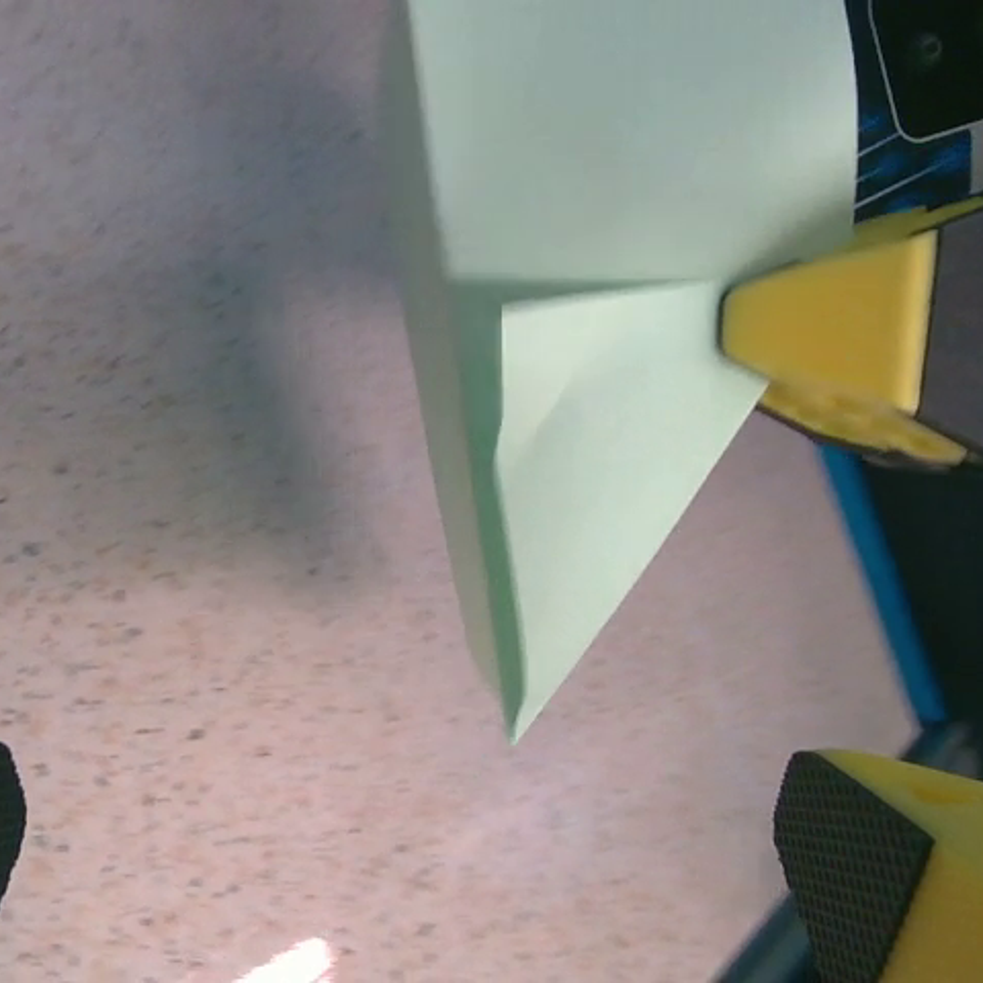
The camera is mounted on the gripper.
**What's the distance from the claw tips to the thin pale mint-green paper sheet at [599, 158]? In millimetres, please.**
136 mm

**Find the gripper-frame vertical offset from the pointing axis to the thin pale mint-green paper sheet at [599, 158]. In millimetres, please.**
up by 59 mm

